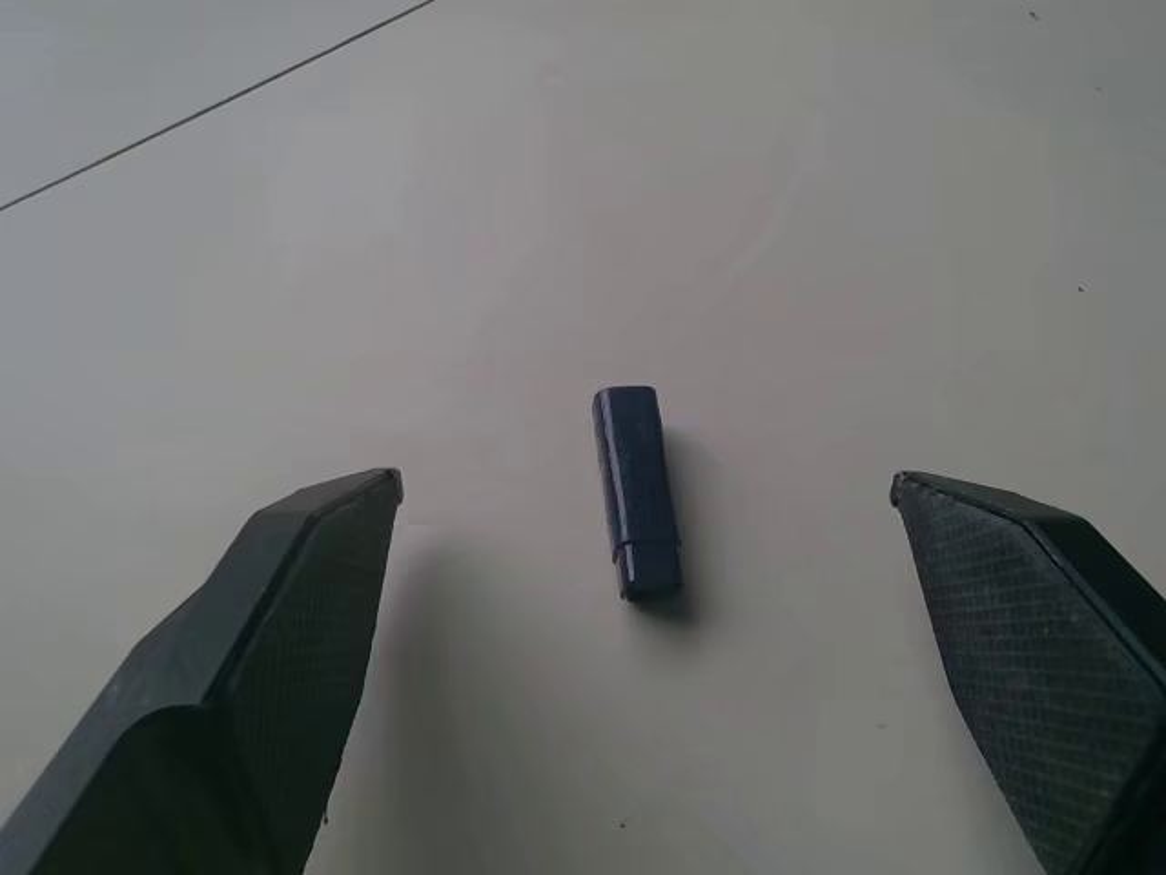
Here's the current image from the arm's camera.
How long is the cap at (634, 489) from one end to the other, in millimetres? 33 mm
